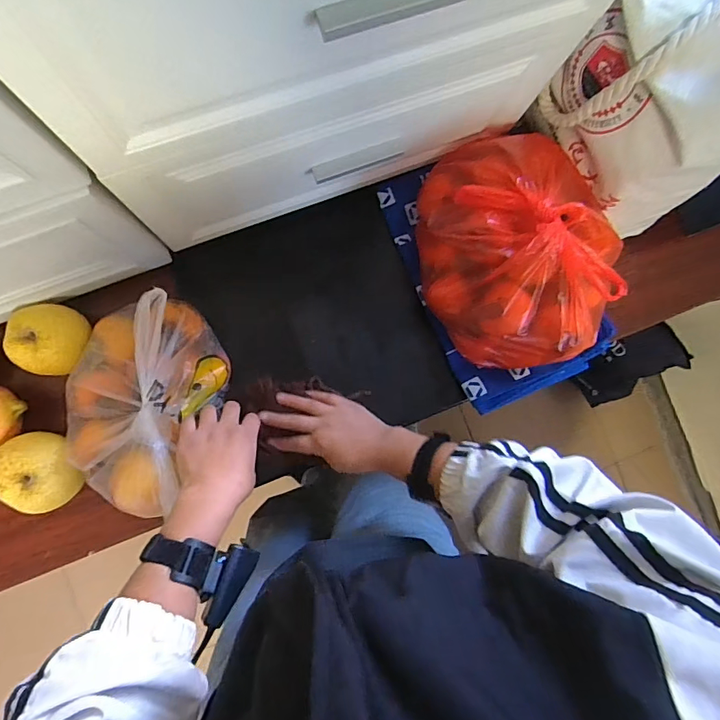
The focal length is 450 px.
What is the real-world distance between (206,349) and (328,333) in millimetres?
160

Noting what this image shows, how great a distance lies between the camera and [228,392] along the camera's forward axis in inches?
22.72

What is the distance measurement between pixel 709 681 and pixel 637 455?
5.144 feet

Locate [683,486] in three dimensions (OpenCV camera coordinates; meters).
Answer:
(1.049, 0.411, 1.473)

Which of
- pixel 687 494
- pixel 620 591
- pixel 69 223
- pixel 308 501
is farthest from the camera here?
pixel 687 494

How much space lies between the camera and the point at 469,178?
0.567 meters

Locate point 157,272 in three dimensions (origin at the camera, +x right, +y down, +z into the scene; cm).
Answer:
(-26.1, -11.3, 58.6)

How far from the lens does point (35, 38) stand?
0.236 m

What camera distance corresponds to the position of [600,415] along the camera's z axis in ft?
5.026

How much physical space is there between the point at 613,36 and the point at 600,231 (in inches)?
7.63

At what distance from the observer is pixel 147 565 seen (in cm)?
38.2

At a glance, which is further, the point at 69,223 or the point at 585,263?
the point at 585,263

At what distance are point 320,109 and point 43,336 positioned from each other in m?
0.386

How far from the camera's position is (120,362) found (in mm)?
522

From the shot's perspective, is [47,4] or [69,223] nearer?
[47,4]

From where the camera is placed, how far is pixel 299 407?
57.0 centimetres

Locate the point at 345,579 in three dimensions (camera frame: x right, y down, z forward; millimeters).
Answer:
(-8, 128, 264)

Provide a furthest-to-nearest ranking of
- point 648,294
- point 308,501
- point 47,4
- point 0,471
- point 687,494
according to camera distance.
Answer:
point 687,494
point 308,501
point 648,294
point 0,471
point 47,4

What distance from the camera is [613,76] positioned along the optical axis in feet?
1.572

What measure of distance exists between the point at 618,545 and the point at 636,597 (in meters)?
0.034

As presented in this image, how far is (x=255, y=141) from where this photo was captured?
413 millimetres

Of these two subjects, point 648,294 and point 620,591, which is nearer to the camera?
point 620,591

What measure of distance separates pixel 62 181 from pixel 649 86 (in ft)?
1.795
